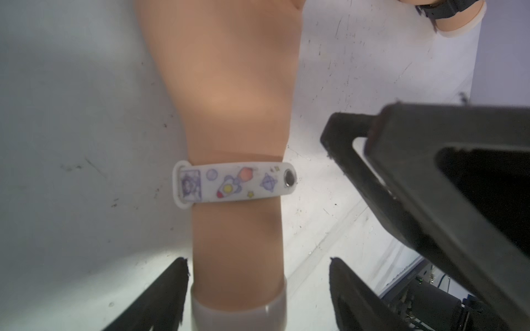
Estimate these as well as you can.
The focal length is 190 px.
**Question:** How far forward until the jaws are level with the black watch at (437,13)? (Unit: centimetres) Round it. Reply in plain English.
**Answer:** Only counting the approach direction, the black watch at (437,13) is forward of the fingertip plane by 22 centimetres.

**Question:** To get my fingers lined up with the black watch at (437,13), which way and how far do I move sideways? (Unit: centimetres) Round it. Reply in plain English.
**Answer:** To line the gripper up with the black watch at (437,13), it needs to move 22 centimetres to the right.

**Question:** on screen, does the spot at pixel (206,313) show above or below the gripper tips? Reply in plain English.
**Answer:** In the picture, the spot at pixel (206,313) is below the gripper tips.

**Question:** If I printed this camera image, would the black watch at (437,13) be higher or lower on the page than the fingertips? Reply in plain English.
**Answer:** In the camera image, the black watch at (437,13) appears higher than the fingertips.

